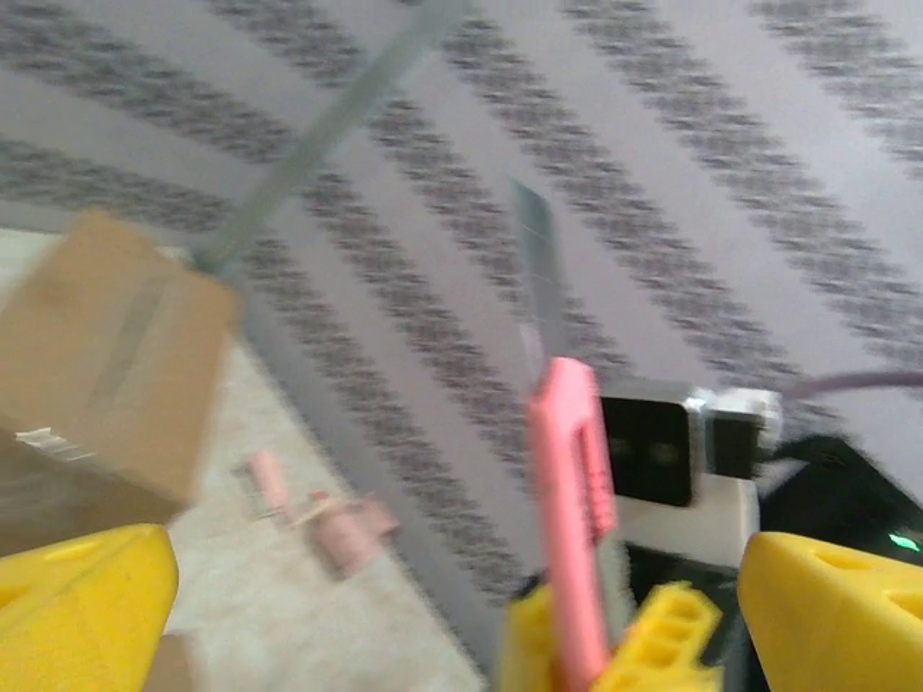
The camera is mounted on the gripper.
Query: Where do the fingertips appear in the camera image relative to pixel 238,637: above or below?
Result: above
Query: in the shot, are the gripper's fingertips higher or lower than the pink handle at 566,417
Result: lower
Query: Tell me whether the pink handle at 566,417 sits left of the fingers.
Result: no
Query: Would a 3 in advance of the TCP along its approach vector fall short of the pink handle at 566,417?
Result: no
